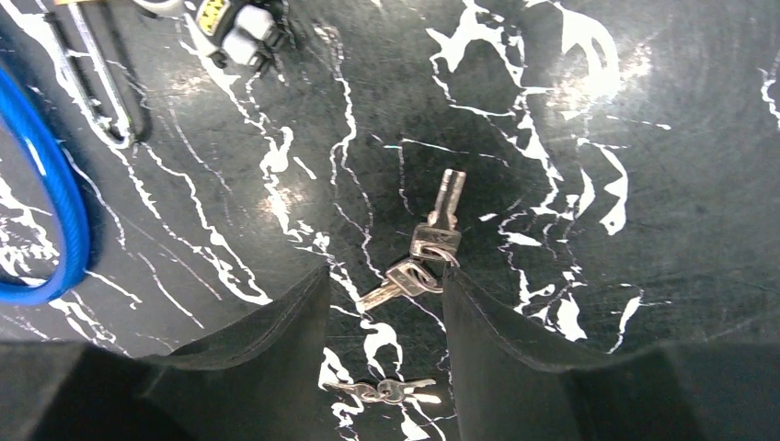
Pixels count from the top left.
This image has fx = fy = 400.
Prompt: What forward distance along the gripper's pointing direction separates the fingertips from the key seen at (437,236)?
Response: 0.017 metres

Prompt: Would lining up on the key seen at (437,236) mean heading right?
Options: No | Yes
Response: Yes

